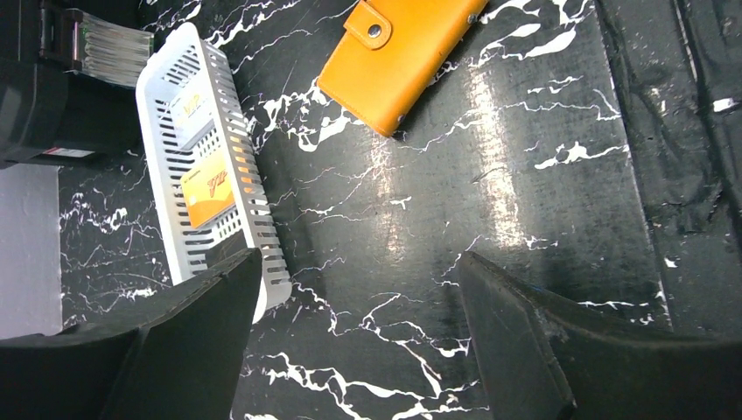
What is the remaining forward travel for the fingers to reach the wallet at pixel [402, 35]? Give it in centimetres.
16.4 centimetres
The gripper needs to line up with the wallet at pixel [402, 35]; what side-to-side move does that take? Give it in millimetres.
28 millimetres to the right
